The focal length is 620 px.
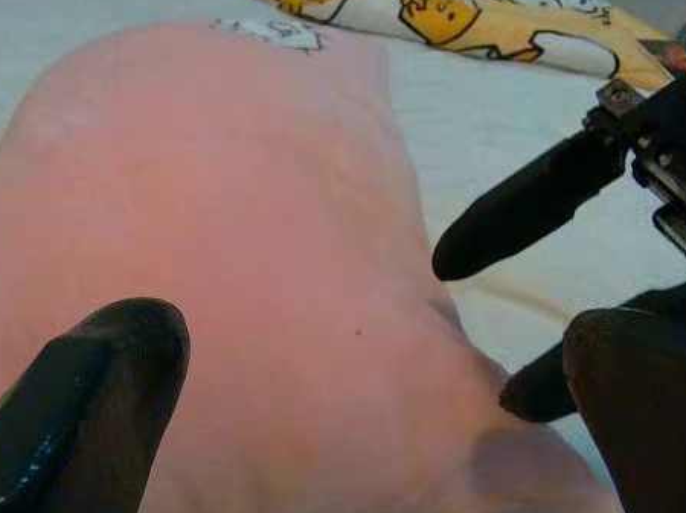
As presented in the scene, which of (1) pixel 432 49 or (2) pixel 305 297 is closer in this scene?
(2) pixel 305 297

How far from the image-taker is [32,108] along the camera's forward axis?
0.962 feet

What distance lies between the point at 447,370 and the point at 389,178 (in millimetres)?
126

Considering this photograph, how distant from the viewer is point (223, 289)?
0.647 feet

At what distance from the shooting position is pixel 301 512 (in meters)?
0.181

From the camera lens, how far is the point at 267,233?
21.9cm

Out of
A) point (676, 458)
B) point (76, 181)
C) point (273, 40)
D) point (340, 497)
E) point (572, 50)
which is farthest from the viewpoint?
point (572, 50)

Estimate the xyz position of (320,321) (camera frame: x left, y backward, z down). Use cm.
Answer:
(0.7, -19.7, 2.1)

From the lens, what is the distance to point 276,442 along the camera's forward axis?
17.8 centimetres

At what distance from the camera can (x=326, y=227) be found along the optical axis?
23.5 cm

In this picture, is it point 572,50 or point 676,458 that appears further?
point 572,50

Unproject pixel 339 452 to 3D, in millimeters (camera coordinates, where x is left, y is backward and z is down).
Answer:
(1, -180, 58)

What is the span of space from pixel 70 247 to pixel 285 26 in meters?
0.266

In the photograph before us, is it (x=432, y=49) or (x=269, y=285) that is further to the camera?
(x=432, y=49)

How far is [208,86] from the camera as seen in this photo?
0.297m

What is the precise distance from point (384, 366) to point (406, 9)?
720mm

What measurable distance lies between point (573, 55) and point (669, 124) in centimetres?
70.9

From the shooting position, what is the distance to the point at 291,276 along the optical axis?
0.208m

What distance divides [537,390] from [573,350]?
83 mm

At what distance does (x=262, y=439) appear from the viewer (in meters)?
0.178

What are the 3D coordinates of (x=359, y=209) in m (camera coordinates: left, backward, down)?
(-0.007, -0.258, -0.019)

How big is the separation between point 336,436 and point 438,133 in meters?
0.473

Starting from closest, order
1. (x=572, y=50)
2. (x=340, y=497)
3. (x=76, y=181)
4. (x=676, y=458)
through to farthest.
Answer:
(x=676, y=458)
(x=340, y=497)
(x=76, y=181)
(x=572, y=50)
